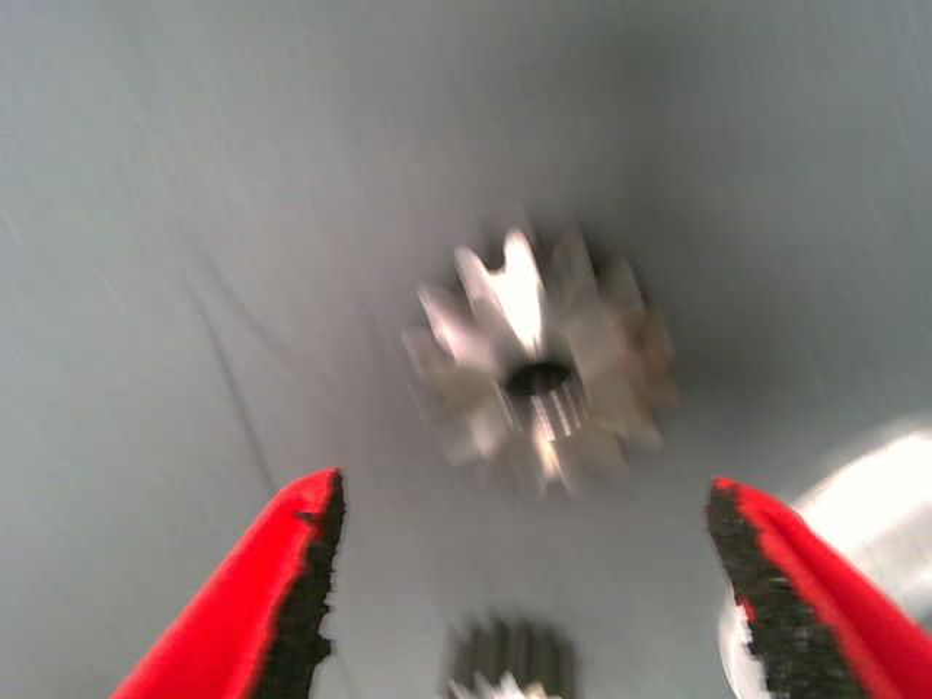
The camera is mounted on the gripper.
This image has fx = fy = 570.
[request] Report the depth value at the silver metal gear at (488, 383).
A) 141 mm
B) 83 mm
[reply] A) 141 mm
